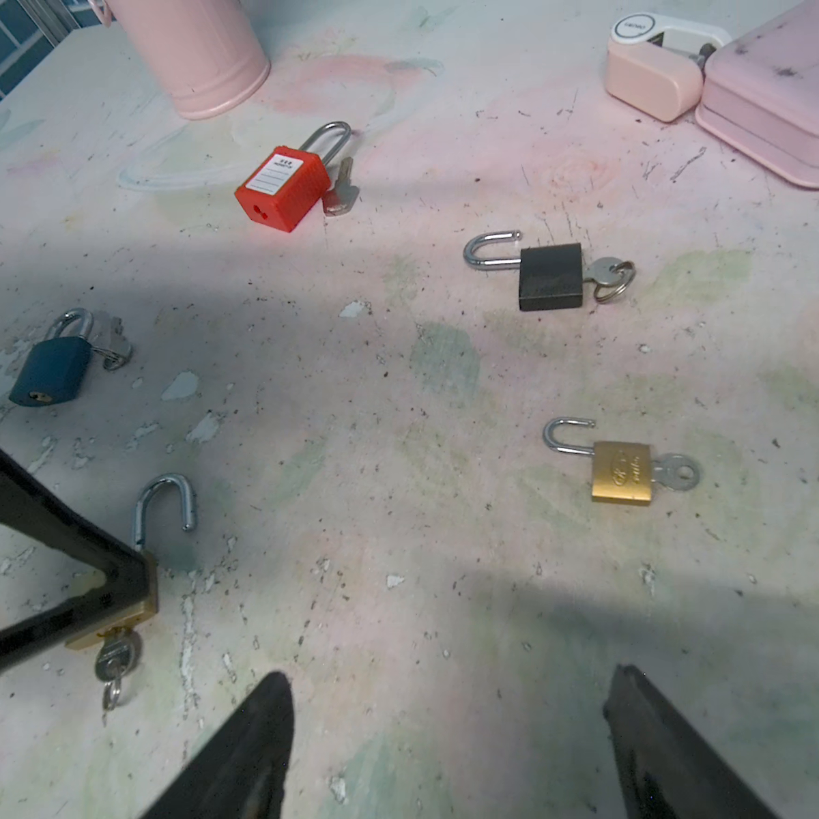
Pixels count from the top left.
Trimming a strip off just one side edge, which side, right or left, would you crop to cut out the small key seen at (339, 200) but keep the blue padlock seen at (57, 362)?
right
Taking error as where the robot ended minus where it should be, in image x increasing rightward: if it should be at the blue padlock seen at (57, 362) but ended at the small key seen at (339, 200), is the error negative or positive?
positive
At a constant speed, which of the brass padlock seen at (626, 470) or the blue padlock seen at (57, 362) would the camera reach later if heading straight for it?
the blue padlock
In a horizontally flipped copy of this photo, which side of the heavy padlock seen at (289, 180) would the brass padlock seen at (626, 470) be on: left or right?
left
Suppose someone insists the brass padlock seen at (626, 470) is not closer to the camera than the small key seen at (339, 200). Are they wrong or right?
wrong
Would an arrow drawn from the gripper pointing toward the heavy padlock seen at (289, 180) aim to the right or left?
left
